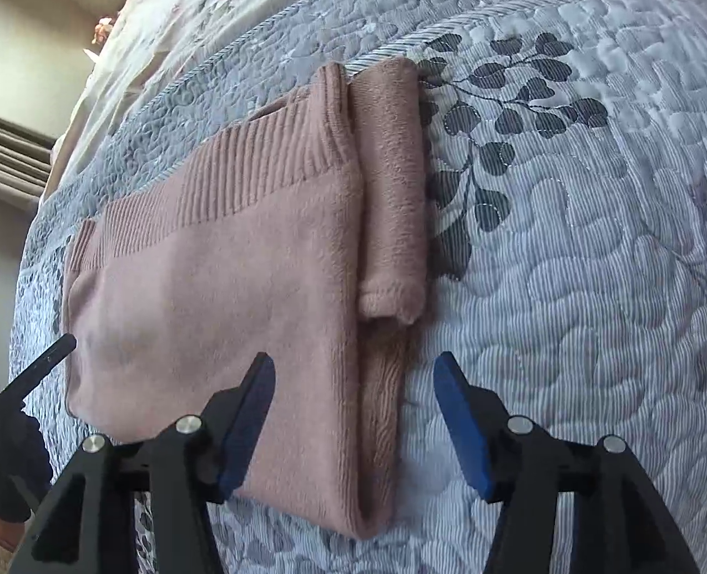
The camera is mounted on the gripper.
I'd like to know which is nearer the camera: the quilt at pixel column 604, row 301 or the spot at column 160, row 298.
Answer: the quilt at pixel column 604, row 301
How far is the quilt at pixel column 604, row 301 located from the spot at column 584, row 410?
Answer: 1.7 inches
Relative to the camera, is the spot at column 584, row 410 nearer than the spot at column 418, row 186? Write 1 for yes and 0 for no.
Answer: 1
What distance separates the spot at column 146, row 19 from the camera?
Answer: 23.0 inches
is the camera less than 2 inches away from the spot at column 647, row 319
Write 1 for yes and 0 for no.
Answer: 0
